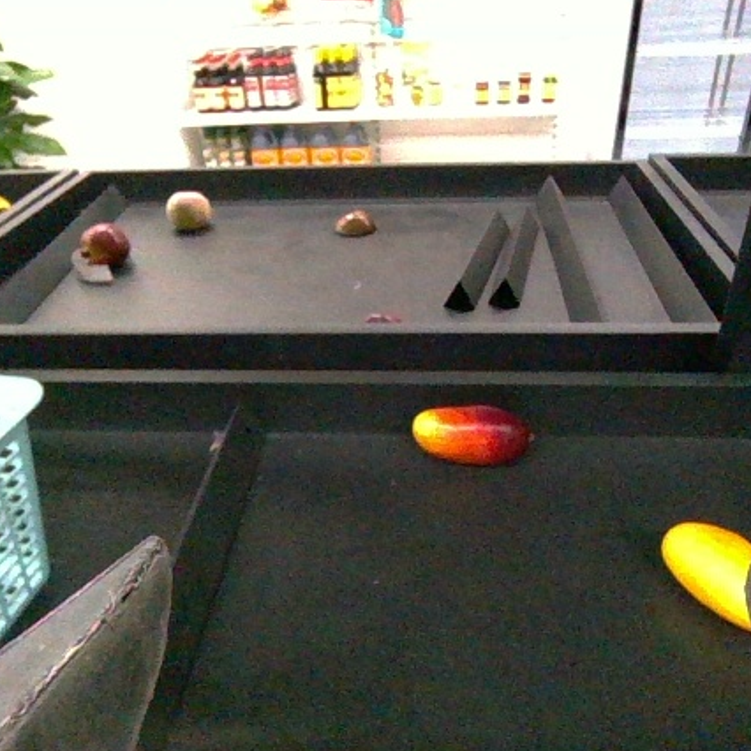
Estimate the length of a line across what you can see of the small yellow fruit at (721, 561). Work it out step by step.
True size: about 6.6 cm
Edge pixels: (697, 599), (739, 536)
Size in pixels = sqrt((739 - 697)^2 + (599 - 536)^2) = 76 px
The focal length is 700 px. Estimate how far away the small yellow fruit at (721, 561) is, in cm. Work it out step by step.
Distance = focal length * true size / size in pixels = 700 * 6.6 / 76 = 60.8 cm
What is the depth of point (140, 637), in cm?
8.8
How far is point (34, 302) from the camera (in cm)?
112.9
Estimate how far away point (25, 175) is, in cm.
150.7
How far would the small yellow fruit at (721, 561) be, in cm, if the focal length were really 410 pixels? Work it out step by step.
Distance = focal length * true size / size in pixels = 410 * 6.6 / 76 = 35.6 cm
